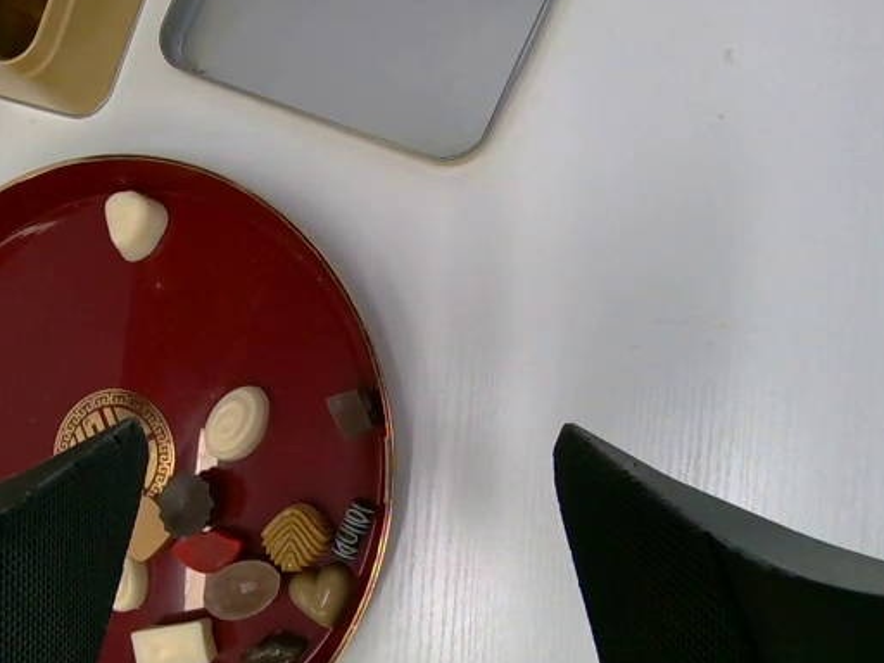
**Question:** teleop here, will the chocolates located at 235,589 fit between the pads at 3 inches open? Write 1 for yes and 0 for no.
**Answer:** 1

